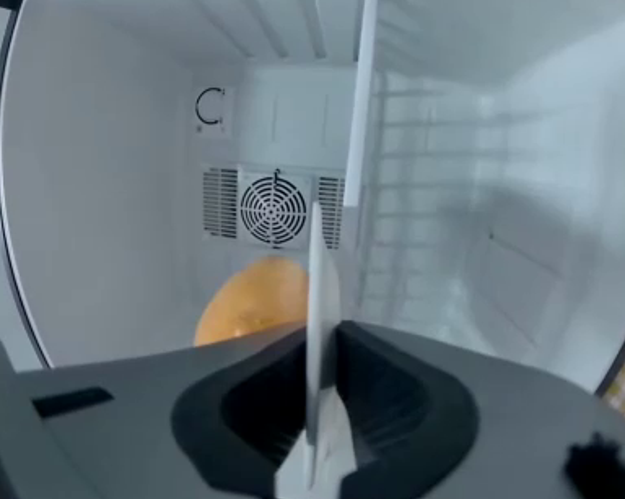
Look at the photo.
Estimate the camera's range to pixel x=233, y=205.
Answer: Roughly 29.7 cm
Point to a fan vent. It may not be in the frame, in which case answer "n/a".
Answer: x=272, y=205
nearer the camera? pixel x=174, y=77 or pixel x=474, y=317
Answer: Pixel x=174, y=77
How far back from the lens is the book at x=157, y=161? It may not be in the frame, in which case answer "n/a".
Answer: n/a
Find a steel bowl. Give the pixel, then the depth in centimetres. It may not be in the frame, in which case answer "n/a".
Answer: n/a
